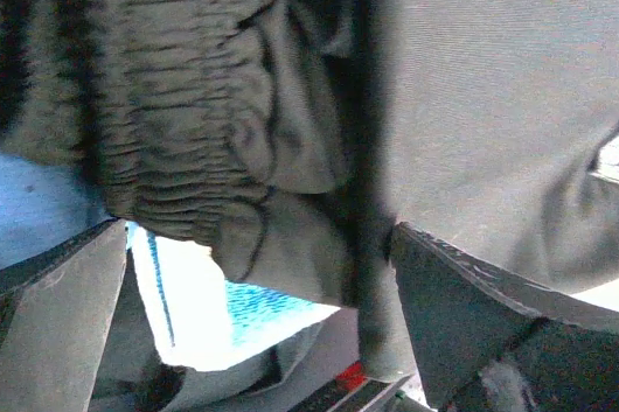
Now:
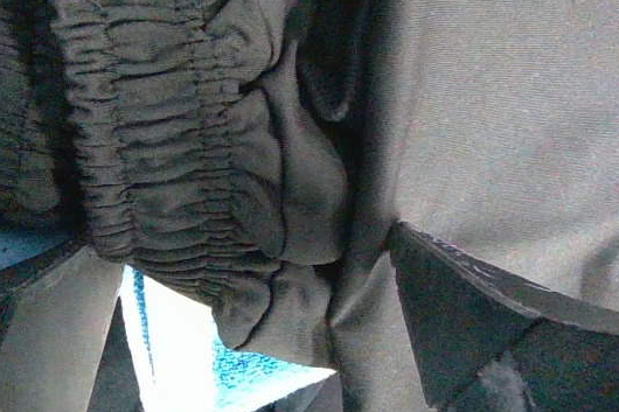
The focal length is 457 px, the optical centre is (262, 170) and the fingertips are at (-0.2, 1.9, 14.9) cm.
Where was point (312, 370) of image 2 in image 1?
[318, 307]
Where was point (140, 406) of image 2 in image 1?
[157, 354]
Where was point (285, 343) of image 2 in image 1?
[287, 270]
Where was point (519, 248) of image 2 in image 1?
[498, 184]
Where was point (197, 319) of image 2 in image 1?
[208, 268]
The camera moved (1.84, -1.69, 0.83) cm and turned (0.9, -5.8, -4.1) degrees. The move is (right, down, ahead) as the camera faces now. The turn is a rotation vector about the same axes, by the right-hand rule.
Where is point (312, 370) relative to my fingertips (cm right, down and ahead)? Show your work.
Match in image 1: (318, 307)
Lens distortion: small
With the camera's turn undone = (318, 307) rotated by (-0.9, 5.8, 4.1) degrees = (356, 323)
Disparity in y = 323 − 370 = -47 px
Pixels from centre = 323 − 170 = 153 px
Depth = (focal length × move down − pixels from centre × move ahead) / disparity = (457 × (-1.69) − 153 × 0.83) / (-47) = (-772.33 − 126.99) / (-47) = -899.32 / (-47) = 19.1 cm
Right of the camera = (x − centre x) × depth / focal length = (312 − 262) × 19.1 / 457 = 2.1 cm
Down from the camera = (y − centre y) × depth / focal length = (370 − 170) × 19.1 / 457 = 8.4 cm
From the fingertips = (right, down, depth) − fingertips = (2.1, 8.4, 19.1) − (-0.2, 1.9, 14.9) = (2.3, 6.5, 4.2) cm
Is that point where the fingertips would close? no
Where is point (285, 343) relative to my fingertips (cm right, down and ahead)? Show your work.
Match in image 1: (287, 270)
Lens distortion: small
With the camera's turn undone = (287, 270) rotated by (-0.9, 5.8, 4.1) degrees = (326, 282)
Disparity in y = 282 − 343 = -61 px
Pixels from centre = 282 − 170 = 112 px
Depth = (focal length × move down − pixels from centre × move ahead) / disparity = (457 × (-1.69) − 112 × 0.83) / (-61) = (-772.33 − 92.96) / (-61) = -865.29 / (-61) = 14.2 cm
Right of the camera = (x − centre x) × depth / focal length = (285 − 262) × 14.2 / 457 = 0.7 cm
Down from the camera = (y − centre y) × depth / focal length = (343 − 170) × 14.2 / 457 = 5.4 cm
From the fingertips = (right, down, depth) − fingertips = (0.7, 5.4, 14.2) − (-0.2, 1.9, 14.9) = (0.9, 3.5, -0.7) cm
Is that point where the fingertips would close? maybe
